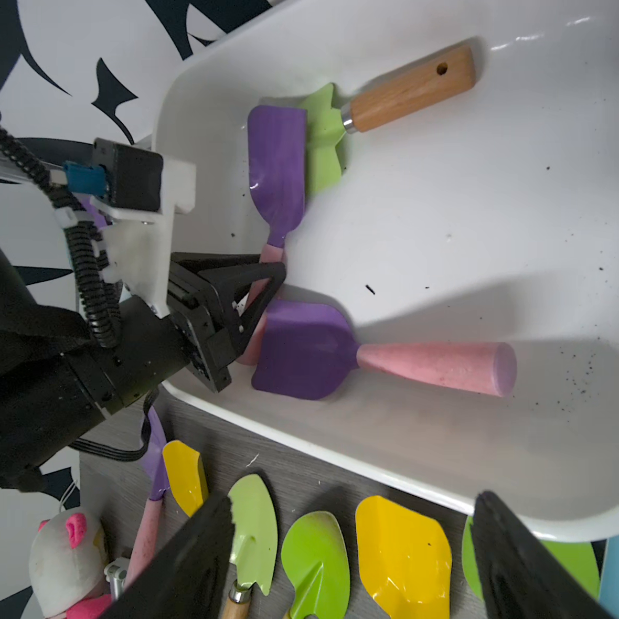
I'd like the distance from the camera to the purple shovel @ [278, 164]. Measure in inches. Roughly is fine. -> roughly 11 inches
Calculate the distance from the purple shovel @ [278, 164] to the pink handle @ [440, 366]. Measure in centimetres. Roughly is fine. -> roughly 20 centimetres
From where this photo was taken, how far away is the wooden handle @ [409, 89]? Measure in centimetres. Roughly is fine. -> roughly 22 centimetres
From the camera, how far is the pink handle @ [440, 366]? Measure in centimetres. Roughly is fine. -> roughly 21 centimetres
